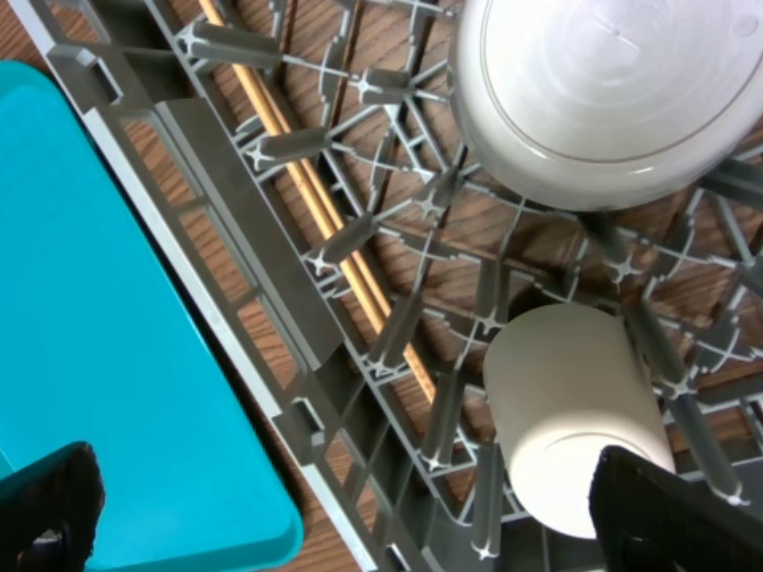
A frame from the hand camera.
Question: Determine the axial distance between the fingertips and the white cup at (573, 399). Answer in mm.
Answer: Close to 82 mm.

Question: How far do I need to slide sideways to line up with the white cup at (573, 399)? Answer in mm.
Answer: It's 83 mm right.

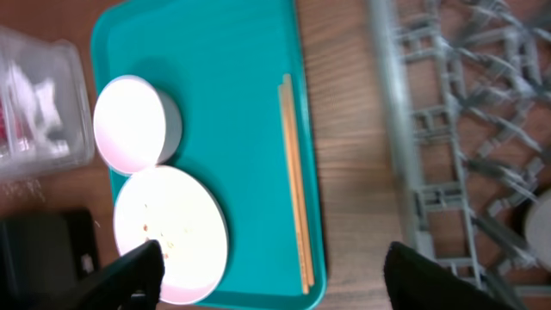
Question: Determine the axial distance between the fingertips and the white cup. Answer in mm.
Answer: Close to 287 mm.

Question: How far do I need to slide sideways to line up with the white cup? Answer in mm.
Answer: It's 184 mm left.

